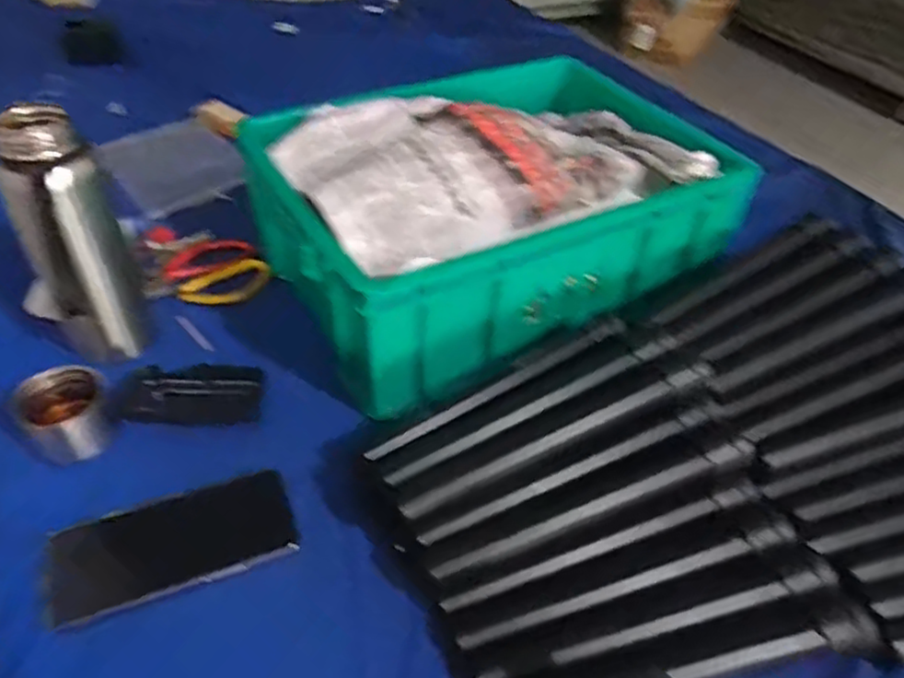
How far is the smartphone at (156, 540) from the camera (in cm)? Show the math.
Opposite edges: (44, 586), (290, 505)
True size across the view ~ 18.0 cm
Size in pixels = sqrt((290 - 44)**2 + (586 - 505)**2) = 259 px
Focal length ~ 690 px
Distance from the camera = focal length * true size / size in pixels = 690 * 18.0 / 259 = 48.0 cm
